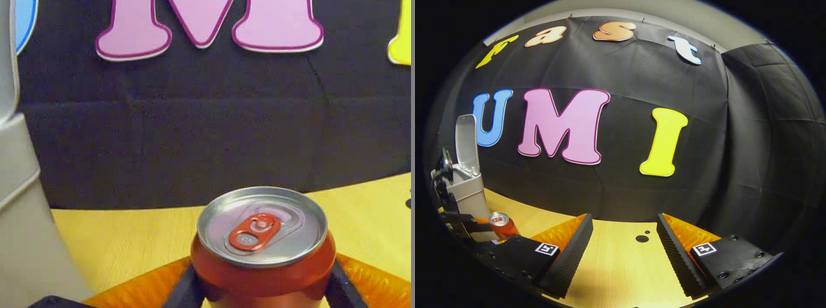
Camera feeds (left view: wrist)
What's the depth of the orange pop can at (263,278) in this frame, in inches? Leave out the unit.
3.8
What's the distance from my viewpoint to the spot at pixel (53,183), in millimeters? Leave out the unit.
503
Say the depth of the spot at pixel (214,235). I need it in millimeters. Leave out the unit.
112
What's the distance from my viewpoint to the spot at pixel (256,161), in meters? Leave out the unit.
0.512
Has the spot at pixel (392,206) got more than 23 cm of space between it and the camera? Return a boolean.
true
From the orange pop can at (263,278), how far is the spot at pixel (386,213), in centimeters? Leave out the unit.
47.9
